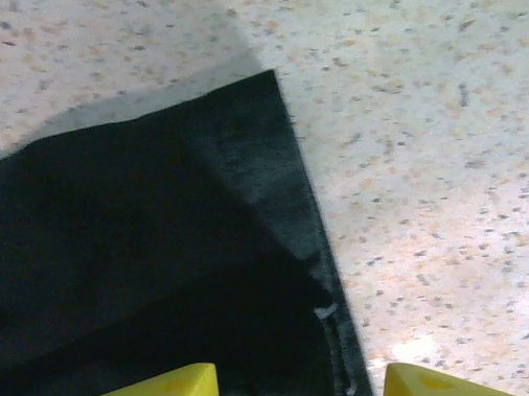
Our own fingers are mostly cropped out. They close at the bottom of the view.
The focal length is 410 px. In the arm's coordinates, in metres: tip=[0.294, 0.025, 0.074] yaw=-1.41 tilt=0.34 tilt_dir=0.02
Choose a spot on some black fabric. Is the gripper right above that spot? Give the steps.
Black fabric: pixel (142, 248)
Where the gripper would land: (291, 307)
Gap right in the image ≈ -0.053 m
Gap up in the image ≈ 0.023 m
Image right, in the arm's axes = (cos(yaw), sin(yaw)) = (cos(-1.41), sin(-1.41)) = (0.160, -0.987)
Image up, in the arm's axes = (-sin(yaw), cos(yaw)) = (0.987, 0.160)
Move = gap right * image right + gap up * image up = -0.053 * (0.160, -0.987) + 0.023 * (0.987, 0.160) = (0.014, 0.056) m
Target = tip + move = (0.294, 0.025) + (0.014, 0.056) = (0.308, 0.081) m
Length of the move = sqrt(0.014^2 + 0.056^2) = 0.058 m
Lined up (within 0.02 m)? 0.058 >= 0.02, so no
